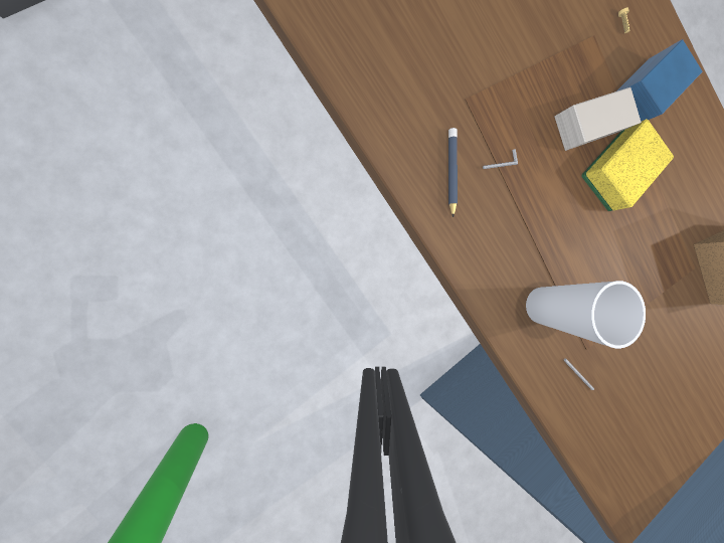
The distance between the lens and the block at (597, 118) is 42 centimeters.
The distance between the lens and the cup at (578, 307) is 35 centimeters.
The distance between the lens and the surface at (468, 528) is 130 centimeters.
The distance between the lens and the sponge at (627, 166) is 43 centimeters.
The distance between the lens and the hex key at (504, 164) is 42 centimeters.
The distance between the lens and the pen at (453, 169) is 40 centimeters.
